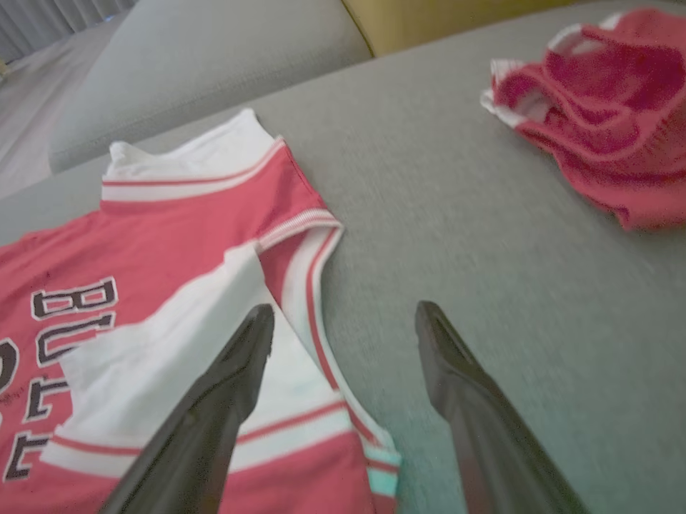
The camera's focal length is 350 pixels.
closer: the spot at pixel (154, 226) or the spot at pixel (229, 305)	spot at pixel (229, 305)
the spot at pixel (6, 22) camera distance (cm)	287.5
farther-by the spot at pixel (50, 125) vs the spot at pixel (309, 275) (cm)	150.3
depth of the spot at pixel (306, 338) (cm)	17.3
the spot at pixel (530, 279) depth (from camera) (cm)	17.2
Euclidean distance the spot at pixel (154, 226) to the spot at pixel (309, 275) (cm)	13.0
